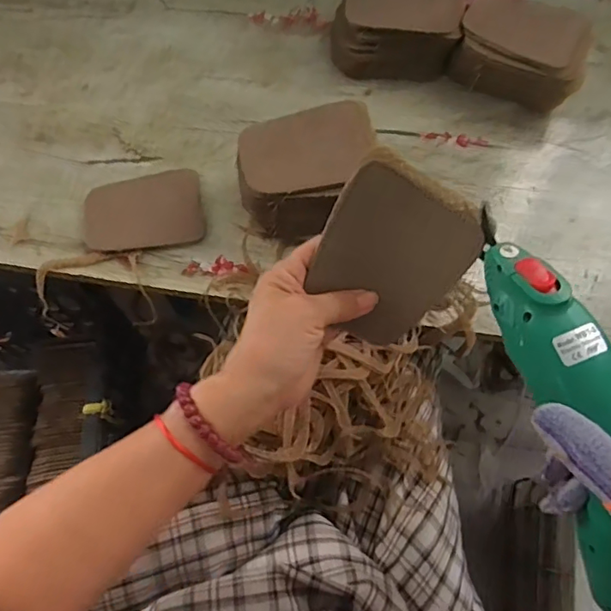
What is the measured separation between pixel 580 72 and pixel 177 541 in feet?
1.876

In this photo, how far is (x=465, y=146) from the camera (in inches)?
22.11

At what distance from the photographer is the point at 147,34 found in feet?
2.064

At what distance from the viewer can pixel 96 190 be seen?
1.747ft

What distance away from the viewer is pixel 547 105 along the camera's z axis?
0.552 m

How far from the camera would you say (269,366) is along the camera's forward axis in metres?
0.318

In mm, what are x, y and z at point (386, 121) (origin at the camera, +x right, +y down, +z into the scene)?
(88, -201, 572)

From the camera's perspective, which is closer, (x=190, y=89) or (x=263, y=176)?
(x=263, y=176)

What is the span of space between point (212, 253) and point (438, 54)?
33.1 centimetres

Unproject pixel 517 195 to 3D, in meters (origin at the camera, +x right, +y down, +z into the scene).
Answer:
(0.214, -0.112, 0.534)

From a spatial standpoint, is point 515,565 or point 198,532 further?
point 515,565

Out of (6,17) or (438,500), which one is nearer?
(438,500)

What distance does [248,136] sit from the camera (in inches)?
18.75

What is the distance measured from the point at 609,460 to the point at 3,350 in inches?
33.32

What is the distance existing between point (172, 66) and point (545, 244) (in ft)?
1.507

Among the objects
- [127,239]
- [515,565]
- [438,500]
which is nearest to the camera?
[438,500]

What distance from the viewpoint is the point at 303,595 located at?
37.5 cm

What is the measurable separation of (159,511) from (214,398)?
0.247 ft

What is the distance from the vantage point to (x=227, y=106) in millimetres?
588

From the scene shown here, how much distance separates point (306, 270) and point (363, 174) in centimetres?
7.2

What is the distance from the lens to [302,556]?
15.73 inches

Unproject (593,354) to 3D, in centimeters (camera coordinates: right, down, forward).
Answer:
(14.2, 2.4, 26.2)

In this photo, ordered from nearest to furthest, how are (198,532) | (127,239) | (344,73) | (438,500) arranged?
(198,532), (438,500), (127,239), (344,73)
